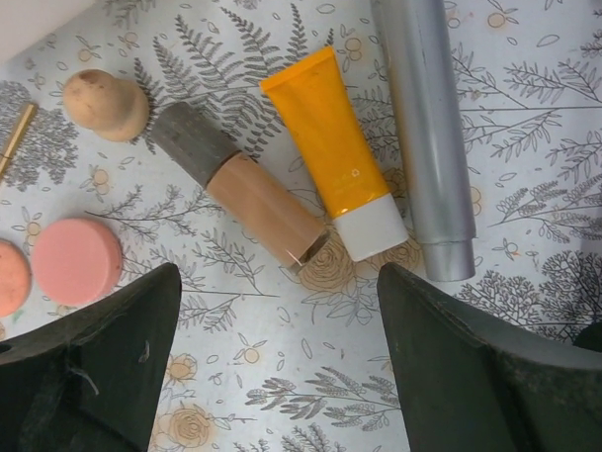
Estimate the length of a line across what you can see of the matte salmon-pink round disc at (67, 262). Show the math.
Real size ≈ 5.7 cm
Opposite edges: (32, 262), (121, 262)
Size in the image = 121 - 32 = 89 px
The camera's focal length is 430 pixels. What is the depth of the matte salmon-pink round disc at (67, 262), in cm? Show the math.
Depth = focal length * real size / size in the image = 430 * 5.7 / 89 = 27.5 cm
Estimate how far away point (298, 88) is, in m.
0.24
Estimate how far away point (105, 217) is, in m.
0.28
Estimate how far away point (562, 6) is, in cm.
22.8
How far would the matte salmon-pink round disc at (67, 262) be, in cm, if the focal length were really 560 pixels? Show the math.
Depth = focal length * real size / size in the image = 560 * 5.7 / 89 = 35.9 cm
